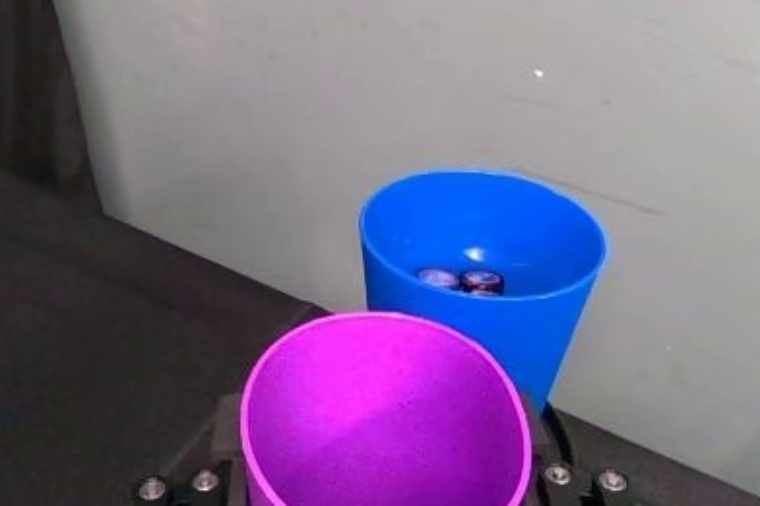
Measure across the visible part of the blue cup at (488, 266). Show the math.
Real span ≈ 6.2 cm
Opposite edges: (369, 202), (579, 315)
Apparent span = √((579 − 369)² + (315 − 202)²) = 238 px
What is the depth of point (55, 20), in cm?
81.7
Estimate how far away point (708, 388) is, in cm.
63.0
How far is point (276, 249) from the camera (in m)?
0.881
